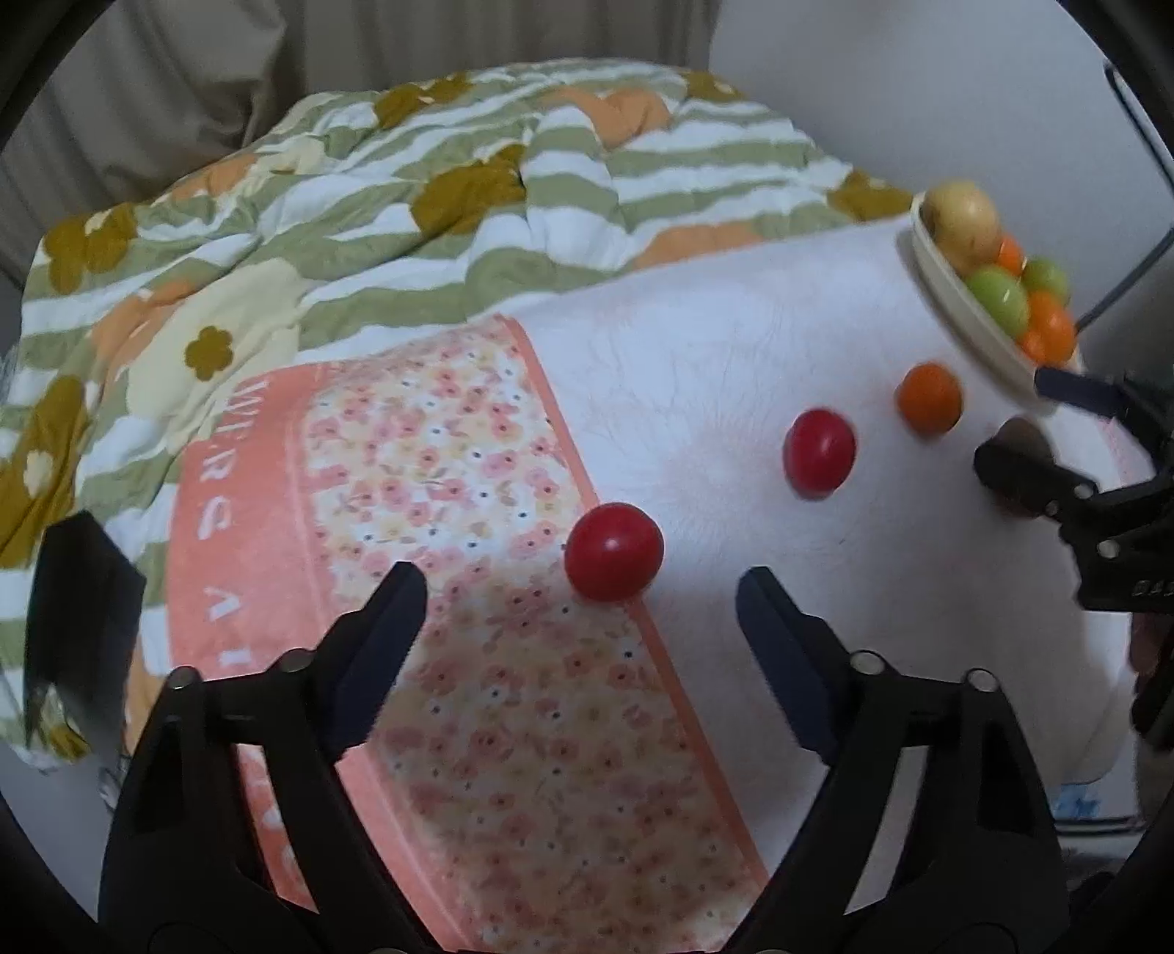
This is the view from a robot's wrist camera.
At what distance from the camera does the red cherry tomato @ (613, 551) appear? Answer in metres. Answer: I'd say 0.134 metres.
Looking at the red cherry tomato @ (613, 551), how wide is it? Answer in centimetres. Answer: 3.2 centimetres
